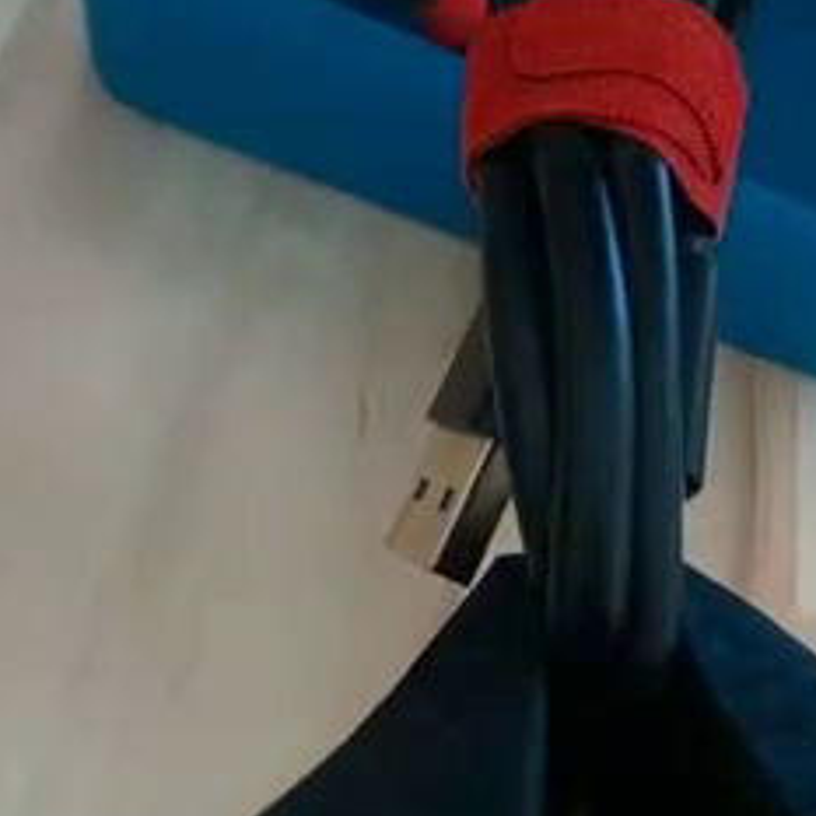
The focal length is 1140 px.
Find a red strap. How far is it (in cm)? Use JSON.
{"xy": [604, 89], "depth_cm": 10.0}
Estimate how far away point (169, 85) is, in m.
0.266
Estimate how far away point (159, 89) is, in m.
0.269
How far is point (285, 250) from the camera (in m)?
0.288
